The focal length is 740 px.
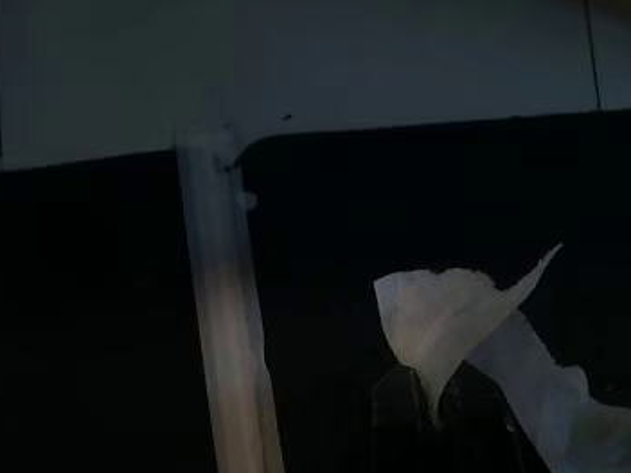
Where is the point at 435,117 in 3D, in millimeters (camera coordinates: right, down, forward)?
(119, -115, 717)

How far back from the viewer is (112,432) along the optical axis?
0.68 meters

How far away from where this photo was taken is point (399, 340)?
0.11 metres

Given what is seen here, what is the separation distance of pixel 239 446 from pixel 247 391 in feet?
0.17

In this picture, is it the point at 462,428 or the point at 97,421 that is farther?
the point at 97,421

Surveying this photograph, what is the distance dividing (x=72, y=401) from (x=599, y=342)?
501 mm

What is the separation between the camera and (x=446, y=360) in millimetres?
99

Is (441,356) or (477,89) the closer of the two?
(441,356)

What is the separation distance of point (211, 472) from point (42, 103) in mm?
396

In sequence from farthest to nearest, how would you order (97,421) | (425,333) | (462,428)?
1. (97,421)
2. (425,333)
3. (462,428)

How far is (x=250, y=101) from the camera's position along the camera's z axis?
0.73 metres

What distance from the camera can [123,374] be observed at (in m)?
0.69

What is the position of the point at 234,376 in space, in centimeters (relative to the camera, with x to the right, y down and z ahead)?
(-7.6, 13.3, 68.8)

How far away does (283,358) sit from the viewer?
0.69 metres

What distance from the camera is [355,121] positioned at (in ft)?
2.36

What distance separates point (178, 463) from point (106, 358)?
120 mm

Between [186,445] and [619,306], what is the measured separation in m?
0.43

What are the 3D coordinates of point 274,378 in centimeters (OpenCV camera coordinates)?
(-3.8, 13.5, 68.6)

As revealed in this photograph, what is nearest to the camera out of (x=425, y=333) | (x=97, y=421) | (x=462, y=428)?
(x=462, y=428)

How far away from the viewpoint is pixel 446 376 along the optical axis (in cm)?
9.6

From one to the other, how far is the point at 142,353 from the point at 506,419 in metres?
0.65

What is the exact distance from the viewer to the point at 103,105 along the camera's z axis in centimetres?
73.6

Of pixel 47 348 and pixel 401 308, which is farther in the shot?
pixel 47 348
